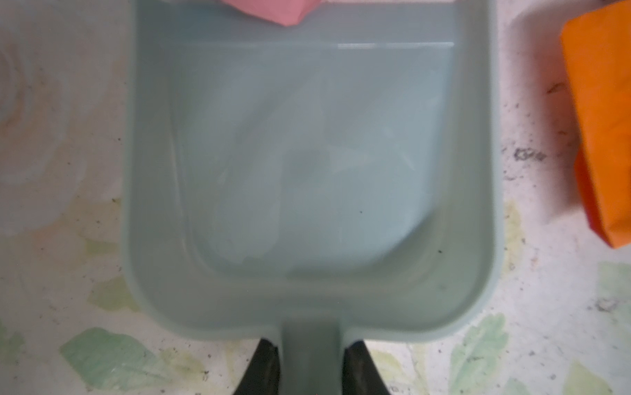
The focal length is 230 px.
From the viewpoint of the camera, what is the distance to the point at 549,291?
10.7 cm

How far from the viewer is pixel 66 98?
97 millimetres

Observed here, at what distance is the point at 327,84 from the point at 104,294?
13.5cm

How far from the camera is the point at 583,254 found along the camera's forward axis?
0.104 meters

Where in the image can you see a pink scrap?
(271,2)

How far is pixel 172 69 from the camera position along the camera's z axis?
0.308 feet

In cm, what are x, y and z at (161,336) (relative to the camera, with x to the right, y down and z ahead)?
(-7.3, 6.2, 11.2)

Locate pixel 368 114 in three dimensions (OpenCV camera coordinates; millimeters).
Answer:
(21, -31, 92)

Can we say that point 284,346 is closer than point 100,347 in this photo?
Yes

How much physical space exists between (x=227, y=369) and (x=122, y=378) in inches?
2.08

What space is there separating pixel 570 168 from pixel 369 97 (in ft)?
0.291

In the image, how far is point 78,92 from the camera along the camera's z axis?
0.097 metres

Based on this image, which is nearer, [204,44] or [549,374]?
[204,44]

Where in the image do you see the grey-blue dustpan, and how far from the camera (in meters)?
(311,160), 0.095 meters

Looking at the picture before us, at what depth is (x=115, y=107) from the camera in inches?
3.85

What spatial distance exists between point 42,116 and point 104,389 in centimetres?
12.4

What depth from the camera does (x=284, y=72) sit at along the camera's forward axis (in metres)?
0.091

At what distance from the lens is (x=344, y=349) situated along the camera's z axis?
0.243 feet
